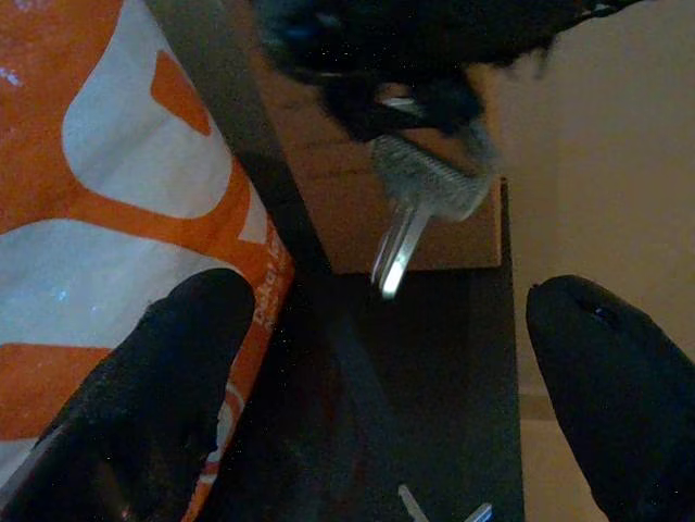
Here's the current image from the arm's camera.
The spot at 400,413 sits 350 mm from the camera.
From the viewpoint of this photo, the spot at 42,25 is 218 mm away.
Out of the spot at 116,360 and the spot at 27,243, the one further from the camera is the spot at 27,243.
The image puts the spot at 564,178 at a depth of 545 mm.
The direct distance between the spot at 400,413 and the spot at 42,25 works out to 334 mm.
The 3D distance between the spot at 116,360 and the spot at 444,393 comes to 319 mm.
